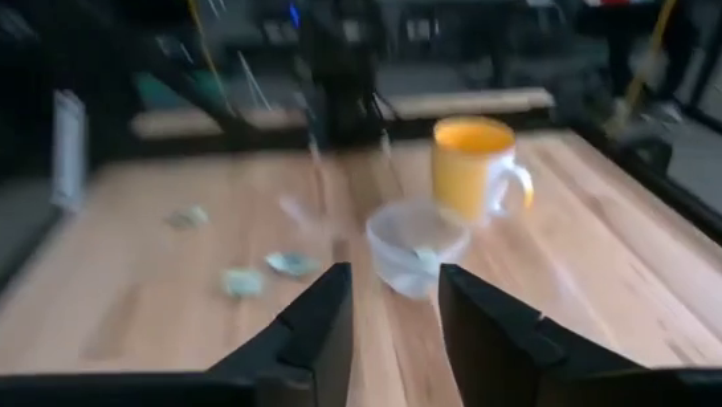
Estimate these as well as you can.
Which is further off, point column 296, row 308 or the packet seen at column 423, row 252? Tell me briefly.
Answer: That would be the packet seen at column 423, row 252.
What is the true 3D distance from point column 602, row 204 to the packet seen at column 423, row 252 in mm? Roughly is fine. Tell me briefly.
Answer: 279 mm
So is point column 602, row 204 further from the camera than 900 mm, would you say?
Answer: no
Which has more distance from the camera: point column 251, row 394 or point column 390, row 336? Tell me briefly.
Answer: Point column 390, row 336, by depth.
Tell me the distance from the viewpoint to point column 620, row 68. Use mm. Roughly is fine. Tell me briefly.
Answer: Estimated at 2538 mm.
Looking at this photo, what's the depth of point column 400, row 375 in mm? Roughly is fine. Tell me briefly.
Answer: 329 mm or so.
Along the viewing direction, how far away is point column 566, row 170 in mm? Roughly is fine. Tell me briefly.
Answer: The depth is 596 mm.
